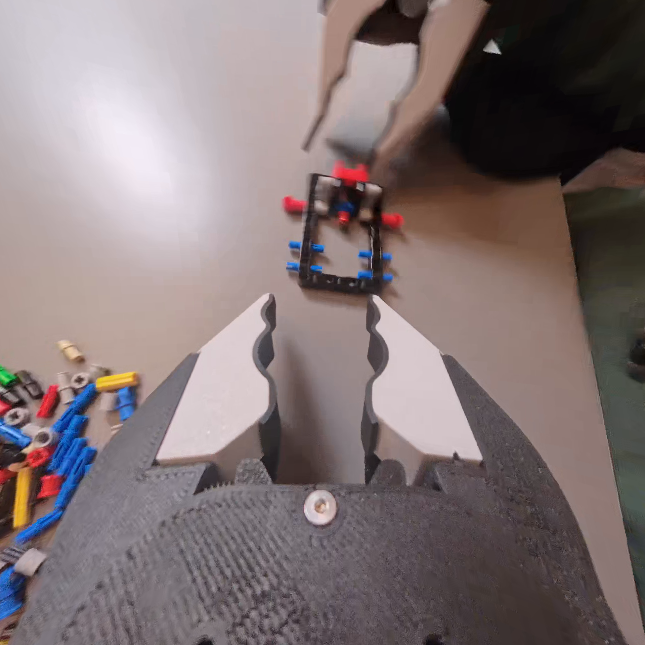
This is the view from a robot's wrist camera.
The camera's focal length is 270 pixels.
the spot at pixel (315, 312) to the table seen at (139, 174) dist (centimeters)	15.0
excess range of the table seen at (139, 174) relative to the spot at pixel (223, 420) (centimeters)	11.1
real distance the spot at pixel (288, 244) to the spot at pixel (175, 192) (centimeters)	8.2
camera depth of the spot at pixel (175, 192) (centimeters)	18.3
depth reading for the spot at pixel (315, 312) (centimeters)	17.6
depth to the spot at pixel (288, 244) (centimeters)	18.8
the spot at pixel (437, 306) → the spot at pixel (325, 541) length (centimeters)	17.6
